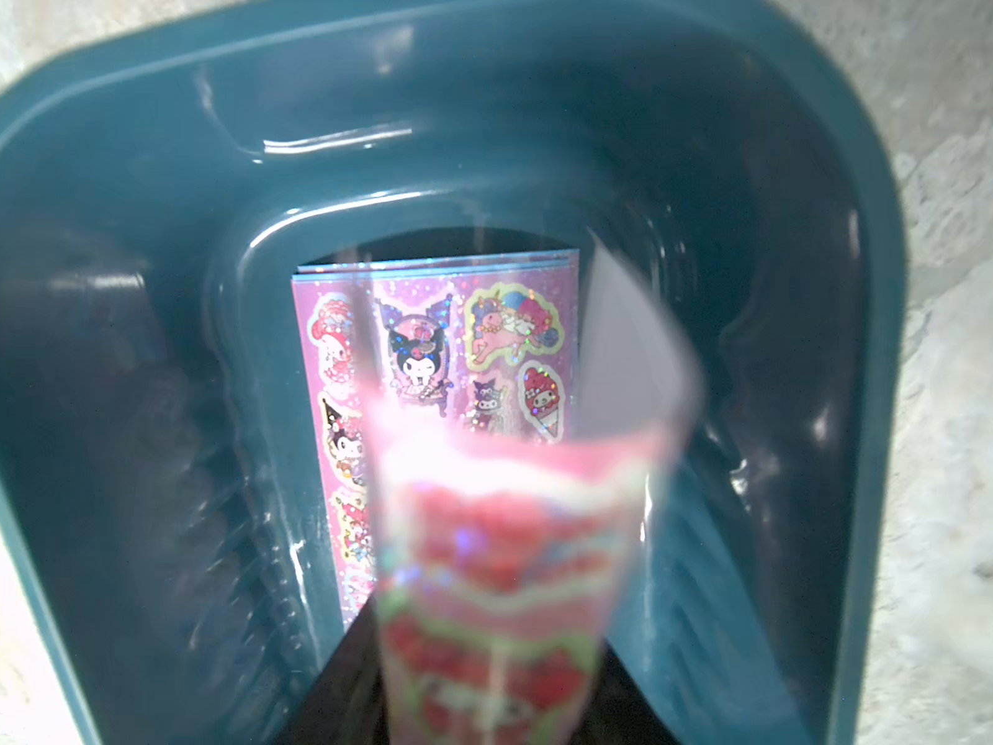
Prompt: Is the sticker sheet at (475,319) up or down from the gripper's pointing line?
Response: Up.

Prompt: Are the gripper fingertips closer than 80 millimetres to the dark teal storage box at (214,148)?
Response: No.

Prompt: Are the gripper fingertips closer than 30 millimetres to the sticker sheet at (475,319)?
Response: No.

